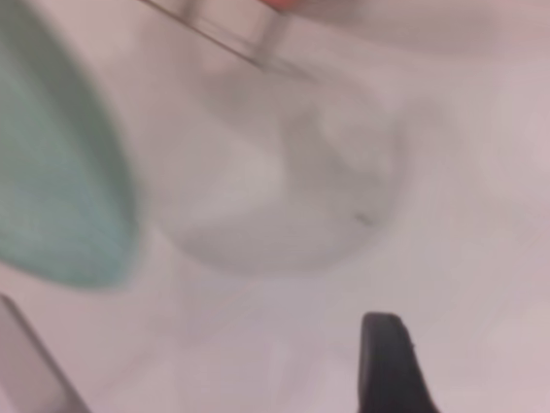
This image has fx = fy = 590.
Prompt: Looking at this photo, what's the depth of the surface at (x=508, y=159)?
Response: Roughly 11.6 inches from the viewpoint.

Prompt: From the camera, how far is the surface at (x=10, y=401)?
Response: Maybe 19.6 inches.

Prompt: distance from camera to the surface at (x=296, y=75)?
Response: I'd estimate 14.8 inches.

Prompt: Estimate how far from the lens the surface at (x=249, y=352) is.
Response: Maybe 14.5 inches.

Prompt: Which is further into the scene, the surface at (x=438, y=246) or the surface at (x=307, y=164)?
Response: The surface at (x=307, y=164) lies farther out.

